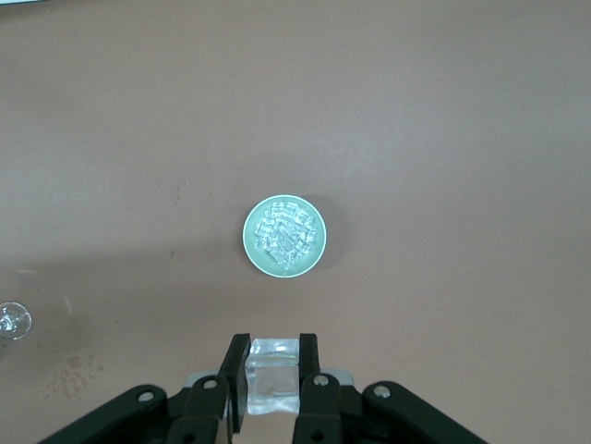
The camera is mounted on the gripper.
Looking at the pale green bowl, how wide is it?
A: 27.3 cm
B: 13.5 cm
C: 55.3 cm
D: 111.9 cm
B
